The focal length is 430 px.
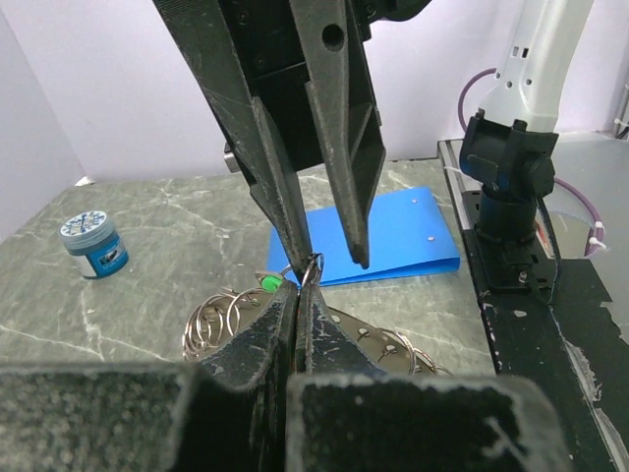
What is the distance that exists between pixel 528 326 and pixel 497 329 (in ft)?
0.094

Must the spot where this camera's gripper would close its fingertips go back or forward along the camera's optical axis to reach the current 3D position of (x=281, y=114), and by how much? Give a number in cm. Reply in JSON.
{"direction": "forward", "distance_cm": 4.0}

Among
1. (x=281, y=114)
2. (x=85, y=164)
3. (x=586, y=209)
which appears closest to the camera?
(x=281, y=114)

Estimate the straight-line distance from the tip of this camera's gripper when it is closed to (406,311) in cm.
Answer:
31.6

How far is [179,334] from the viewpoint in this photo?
464 millimetres

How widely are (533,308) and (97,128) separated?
80.1 cm

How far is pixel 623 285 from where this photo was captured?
0.424 m

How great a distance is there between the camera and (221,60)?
0.154 metres

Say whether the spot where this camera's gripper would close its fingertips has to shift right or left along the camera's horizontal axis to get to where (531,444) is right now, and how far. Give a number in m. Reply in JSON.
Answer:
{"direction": "right", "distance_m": 0.020}

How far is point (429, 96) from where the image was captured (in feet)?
2.336

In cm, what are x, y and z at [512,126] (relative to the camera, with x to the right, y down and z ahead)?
(19.2, -10.6, 40.8)

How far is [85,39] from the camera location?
72.0cm

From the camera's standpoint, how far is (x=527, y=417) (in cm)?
3.1

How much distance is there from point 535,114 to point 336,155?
12.96 inches

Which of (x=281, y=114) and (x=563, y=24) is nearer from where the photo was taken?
(x=281, y=114)

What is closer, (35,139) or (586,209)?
(586,209)

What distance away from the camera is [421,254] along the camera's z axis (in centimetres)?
48.6

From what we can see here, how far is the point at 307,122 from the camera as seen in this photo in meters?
0.193

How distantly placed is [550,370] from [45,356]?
51.1cm

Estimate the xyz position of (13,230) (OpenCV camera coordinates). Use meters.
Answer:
(-0.504, -0.009, 0.709)

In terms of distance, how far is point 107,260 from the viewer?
1.839 ft

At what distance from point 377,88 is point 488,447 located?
2.424 ft

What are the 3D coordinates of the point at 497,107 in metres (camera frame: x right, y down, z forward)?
(0.183, -0.128, 0.420)

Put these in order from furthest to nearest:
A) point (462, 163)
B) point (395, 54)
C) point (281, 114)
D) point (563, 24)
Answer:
point (395, 54), point (462, 163), point (563, 24), point (281, 114)

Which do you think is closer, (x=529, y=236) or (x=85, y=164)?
(x=529, y=236)

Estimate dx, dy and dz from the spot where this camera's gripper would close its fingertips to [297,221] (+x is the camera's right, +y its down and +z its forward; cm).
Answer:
(-0.2, -2.4, 0.6)

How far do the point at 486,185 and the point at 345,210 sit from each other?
1.241 ft
